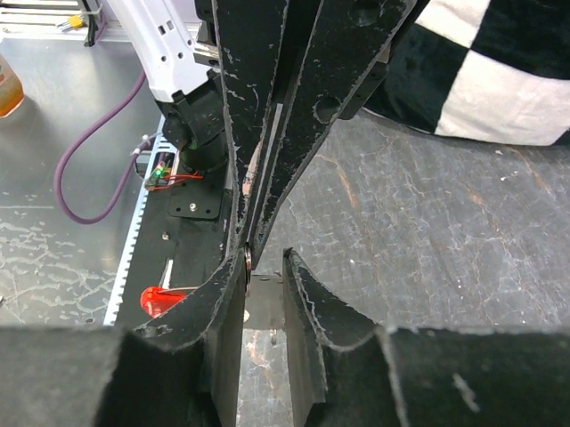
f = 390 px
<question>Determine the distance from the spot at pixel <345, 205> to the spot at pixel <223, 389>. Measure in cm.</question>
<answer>Best guess: 46.5 centimeters.</answer>
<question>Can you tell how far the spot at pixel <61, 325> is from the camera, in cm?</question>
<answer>Maybe 43.6 centimeters.</answer>
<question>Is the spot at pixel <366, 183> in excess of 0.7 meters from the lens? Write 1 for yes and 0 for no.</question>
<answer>0</answer>
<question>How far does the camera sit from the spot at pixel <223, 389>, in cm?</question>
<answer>The camera is 7.4 centimeters from the spot at pixel <223, 389>.</answer>
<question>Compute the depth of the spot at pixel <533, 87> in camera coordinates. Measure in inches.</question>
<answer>Its depth is about 18.7 inches.</answer>
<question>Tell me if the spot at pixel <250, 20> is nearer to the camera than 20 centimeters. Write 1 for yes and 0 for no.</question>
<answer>1</answer>
